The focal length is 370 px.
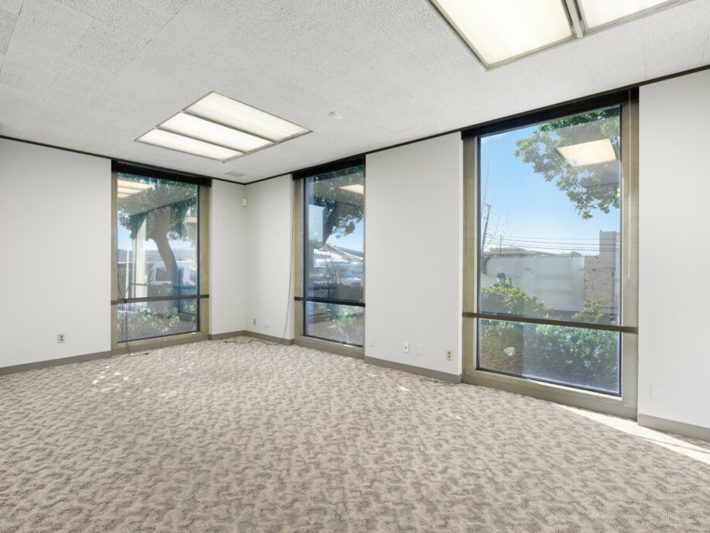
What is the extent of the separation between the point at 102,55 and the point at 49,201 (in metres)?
3.02

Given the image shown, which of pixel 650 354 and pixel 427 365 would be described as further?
pixel 427 365

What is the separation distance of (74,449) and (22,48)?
2971mm

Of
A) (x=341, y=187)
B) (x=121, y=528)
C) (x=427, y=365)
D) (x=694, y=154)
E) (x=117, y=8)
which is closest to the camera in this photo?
(x=121, y=528)

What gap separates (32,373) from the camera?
4421 millimetres

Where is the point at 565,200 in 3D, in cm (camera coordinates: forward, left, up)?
(386, -215, 68)

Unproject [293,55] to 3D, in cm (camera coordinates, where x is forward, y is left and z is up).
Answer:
(278, 47, 160)

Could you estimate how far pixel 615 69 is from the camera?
3.07 m

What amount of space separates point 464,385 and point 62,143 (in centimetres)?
590

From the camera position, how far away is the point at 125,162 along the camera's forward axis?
5448 millimetres

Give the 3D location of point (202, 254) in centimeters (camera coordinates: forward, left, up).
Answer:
(653, 277, 21)

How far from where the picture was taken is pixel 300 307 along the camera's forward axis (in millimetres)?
6337

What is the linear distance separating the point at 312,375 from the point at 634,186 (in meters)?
3.86

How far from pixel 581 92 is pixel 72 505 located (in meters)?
4.94

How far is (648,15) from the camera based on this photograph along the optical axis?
7.95 feet

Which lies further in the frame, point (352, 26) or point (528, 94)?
point (528, 94)

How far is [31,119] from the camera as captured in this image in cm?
384

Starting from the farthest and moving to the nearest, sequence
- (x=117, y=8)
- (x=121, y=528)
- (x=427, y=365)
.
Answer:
(x=427, y=365) → (x=117, y=8) → (x=121, y=528)

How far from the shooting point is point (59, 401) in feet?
11.6

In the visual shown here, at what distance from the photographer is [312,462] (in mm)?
2552

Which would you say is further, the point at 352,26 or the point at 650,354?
the point at 650,354

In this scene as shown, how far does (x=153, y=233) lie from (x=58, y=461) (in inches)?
164

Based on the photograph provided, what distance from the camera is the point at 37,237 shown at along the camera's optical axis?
15.1 ft
